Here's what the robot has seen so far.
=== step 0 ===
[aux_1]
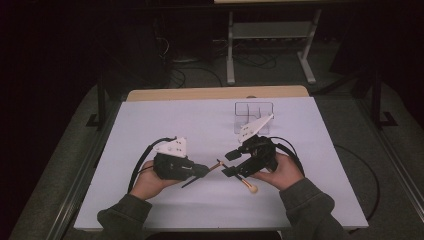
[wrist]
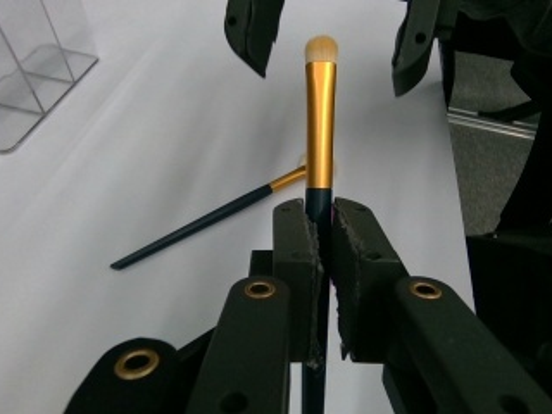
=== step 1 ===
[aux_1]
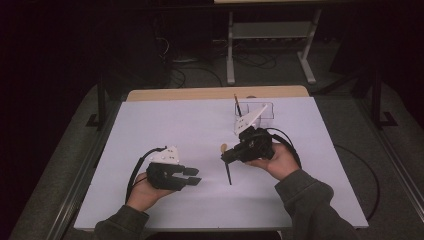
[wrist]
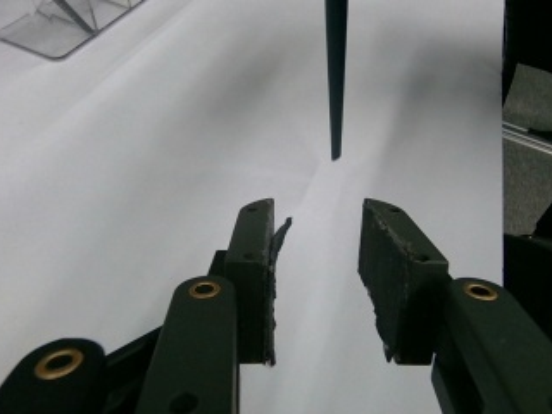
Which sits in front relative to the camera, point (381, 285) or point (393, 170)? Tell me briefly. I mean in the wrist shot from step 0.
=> Point (381, 285), by the look of it.
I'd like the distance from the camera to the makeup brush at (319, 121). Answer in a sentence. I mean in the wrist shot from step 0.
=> I'd say 9.2 centimetres.
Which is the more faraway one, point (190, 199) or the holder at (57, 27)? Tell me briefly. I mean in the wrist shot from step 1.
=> Probably the holder at (57, 27).
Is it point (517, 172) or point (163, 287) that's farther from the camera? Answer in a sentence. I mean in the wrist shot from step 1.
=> I think point (517, 172).
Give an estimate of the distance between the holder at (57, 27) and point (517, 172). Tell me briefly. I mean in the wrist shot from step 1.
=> 126.6 centimetres
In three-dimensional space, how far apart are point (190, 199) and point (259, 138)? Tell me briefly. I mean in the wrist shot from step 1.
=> Best guess: 6.4 centimetres.
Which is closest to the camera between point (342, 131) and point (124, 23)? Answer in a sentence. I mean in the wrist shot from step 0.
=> Point (342, 131) sits closer.
